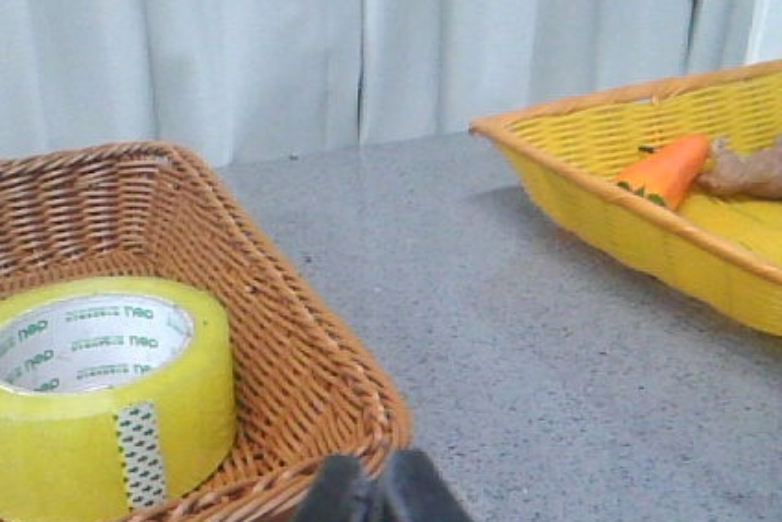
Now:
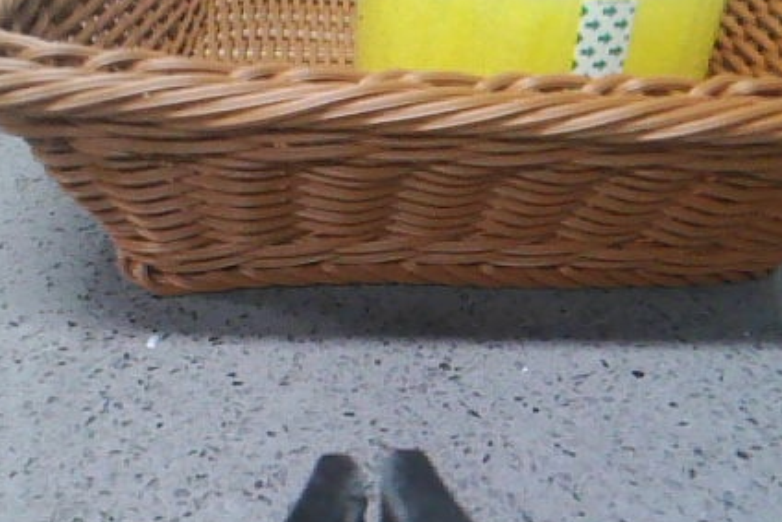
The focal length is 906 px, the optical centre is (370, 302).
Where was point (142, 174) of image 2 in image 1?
out of view
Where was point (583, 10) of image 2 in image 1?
[116, 417]
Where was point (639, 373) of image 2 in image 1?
out of view
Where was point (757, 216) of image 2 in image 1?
out of view
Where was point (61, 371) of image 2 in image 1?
out of view
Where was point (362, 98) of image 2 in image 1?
out of view
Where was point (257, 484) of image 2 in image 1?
out of view
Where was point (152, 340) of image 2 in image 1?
out of view
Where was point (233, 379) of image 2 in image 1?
out of view
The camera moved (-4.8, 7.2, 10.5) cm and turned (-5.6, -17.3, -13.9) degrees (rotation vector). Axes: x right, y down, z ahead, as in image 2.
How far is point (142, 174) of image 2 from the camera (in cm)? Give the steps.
In image 1: out of view, so can't triangulate
Depth: about 19.0 cm
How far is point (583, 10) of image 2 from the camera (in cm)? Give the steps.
In image 1: (116, 417)
Lens distortion: small
Without the rotation = (116, 417) rotated by (5.6, 17.3, 13.9) degrees = (386, 296)
Disparity in y = 296 - 10 = 286 px
Pixels from centre = 296 - 302 = -6 px
Depth = (focal length * move down - pixels from centre * move ahead) / disparity = (906 * 7.2 - (-6) * 10.5) / 286 = (6523.2 - (-63)) / 286 = 6586.2 / 286 = 23.0 cm
